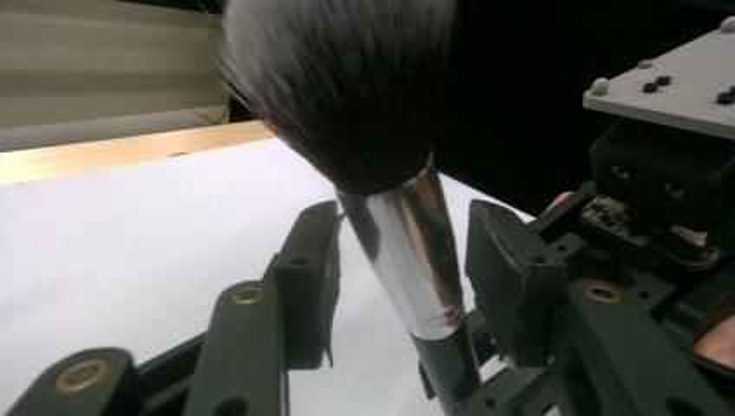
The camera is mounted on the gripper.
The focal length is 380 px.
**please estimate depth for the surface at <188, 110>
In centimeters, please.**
It's about 159.5 centimeters away.

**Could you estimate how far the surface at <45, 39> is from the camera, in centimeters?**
Its depth is about 110.9 centimeters.

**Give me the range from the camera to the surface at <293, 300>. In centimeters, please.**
The camera is 7.2 centimeters from the surface at <293, 300>.

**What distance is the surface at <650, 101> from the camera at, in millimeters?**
It's 137 millimeters away.

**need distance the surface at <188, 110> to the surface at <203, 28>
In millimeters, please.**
It comes to 337 millimeters.

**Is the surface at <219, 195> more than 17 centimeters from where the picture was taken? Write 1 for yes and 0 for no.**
1

